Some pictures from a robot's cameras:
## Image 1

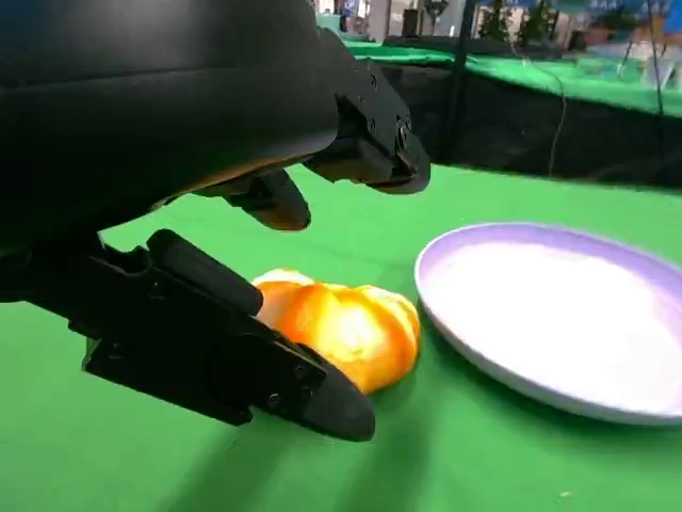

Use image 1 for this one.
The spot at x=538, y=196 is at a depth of 49 centimetres.
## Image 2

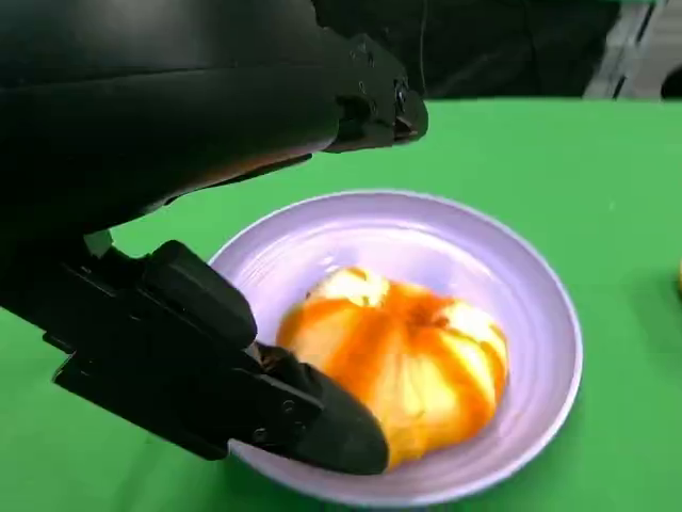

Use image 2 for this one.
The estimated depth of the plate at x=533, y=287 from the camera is 23 centimetres.
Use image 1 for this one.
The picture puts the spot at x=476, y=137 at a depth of 99 centimetres.
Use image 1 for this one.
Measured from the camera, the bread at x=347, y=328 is 19 centimetres away.
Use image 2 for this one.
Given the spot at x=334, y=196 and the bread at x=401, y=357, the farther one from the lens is the spot at x=334, y=196.
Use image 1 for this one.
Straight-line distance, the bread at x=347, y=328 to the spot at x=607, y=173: 95 centimetres.
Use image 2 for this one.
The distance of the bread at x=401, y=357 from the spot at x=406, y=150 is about 27 centimetres.
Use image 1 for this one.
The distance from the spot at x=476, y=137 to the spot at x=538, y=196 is 55 centimetres.
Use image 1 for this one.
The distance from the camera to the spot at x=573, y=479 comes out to 18 centimetres.
